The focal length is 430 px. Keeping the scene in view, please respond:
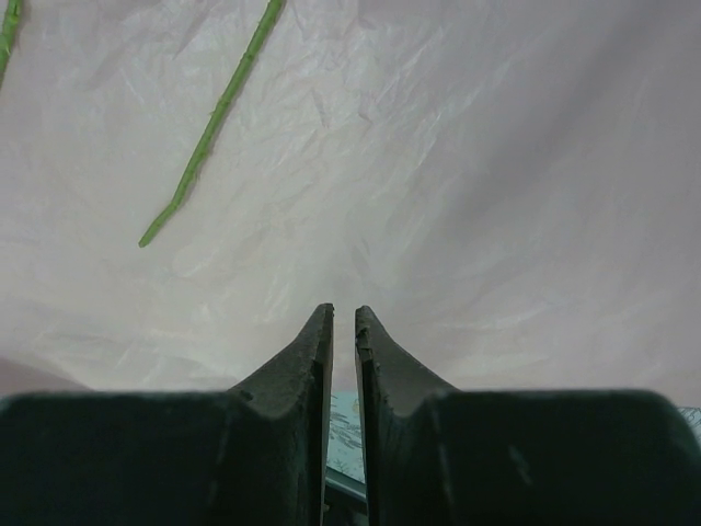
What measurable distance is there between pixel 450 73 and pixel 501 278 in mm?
112

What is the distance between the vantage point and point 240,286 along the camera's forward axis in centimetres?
28.7

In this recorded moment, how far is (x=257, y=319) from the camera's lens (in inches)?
11.83

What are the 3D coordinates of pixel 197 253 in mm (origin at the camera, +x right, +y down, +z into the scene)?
(-99, -7, 280)

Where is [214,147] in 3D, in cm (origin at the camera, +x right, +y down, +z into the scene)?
(-7.4, -6.4, 23.5)

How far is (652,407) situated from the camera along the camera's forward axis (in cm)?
3.3

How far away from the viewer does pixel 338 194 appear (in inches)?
9.17

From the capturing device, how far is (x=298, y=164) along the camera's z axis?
22.9cm

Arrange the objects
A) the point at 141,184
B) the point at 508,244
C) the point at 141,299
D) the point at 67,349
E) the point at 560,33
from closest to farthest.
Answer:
the point at 560,33 < the point at 508,244 < the point at 141,184 < the point at 141,299 < the point at 67,349

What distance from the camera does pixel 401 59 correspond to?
0.190 meters

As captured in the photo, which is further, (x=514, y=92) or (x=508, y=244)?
(x=508, y=244)

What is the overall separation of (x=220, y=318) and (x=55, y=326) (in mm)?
165

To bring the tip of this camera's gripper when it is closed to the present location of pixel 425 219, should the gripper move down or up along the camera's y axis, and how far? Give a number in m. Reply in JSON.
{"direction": "up", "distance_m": 0.042}

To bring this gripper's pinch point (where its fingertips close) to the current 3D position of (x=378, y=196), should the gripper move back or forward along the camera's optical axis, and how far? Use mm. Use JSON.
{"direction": "forward", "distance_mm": 79}

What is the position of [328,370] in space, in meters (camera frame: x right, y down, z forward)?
(-0.005, 0.026, 0.105)

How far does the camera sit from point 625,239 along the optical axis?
21.1cm

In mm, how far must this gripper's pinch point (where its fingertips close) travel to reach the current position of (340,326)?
138

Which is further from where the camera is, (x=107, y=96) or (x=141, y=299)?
(x=141, y=299)

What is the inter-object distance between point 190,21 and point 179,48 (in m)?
0.015

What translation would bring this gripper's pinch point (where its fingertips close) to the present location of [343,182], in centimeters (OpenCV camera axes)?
(-0.1, -6.1, 7.9)

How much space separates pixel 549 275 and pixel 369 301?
0.104 m

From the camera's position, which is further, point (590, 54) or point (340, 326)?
point (340, 326)

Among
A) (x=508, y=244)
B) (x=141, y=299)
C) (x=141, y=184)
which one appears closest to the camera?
(x=508, y=244)

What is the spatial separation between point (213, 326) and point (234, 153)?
13.8 centimetres

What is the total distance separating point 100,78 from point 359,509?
0.397 meters

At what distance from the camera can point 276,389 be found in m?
0.079

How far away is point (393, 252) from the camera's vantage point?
0.245 metres
